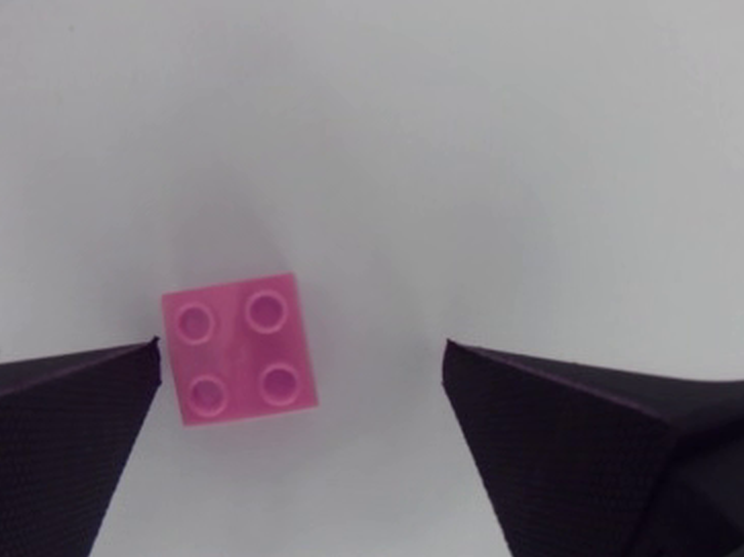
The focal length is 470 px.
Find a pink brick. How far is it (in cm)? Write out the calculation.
Pixel: (246, 351)
Edges: (171, 362), (305, 339)
Size in the image = √((305 − 171)² + (362 − 339)²) = 136 px
Actual size ≈ 3.1 cm
Distance from the camera = focal length × actual size / size in the image = 470 × 3.1 / 136 = 10.7 cm
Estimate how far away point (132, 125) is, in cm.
12.9
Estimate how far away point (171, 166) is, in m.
0.128
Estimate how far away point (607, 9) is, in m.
0.148
